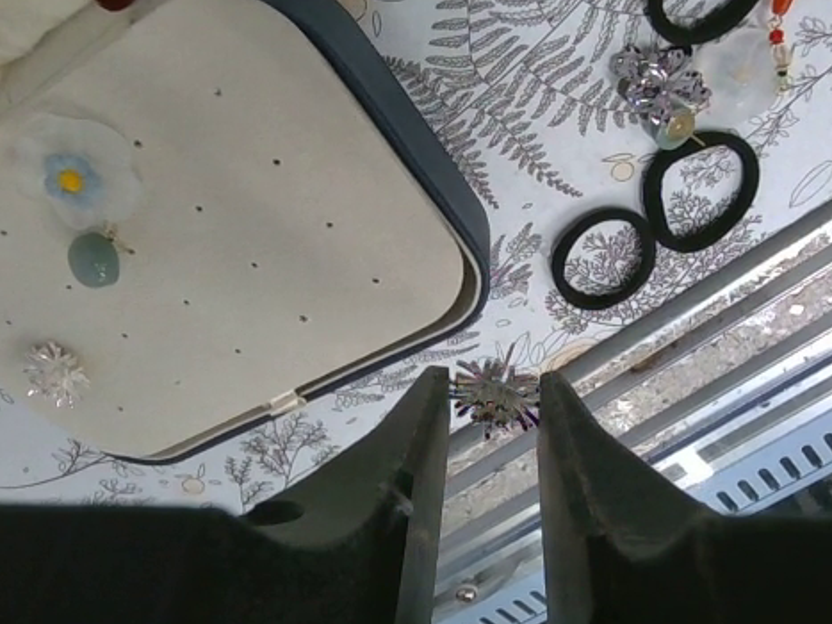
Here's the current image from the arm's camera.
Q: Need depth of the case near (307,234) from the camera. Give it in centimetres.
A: 19.4
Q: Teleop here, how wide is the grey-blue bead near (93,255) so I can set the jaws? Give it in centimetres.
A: 1.4
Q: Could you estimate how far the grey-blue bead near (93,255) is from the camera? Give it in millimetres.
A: 191
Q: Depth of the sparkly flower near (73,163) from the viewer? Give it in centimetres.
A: 17.6
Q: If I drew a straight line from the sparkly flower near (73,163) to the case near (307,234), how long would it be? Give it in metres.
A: 0.061
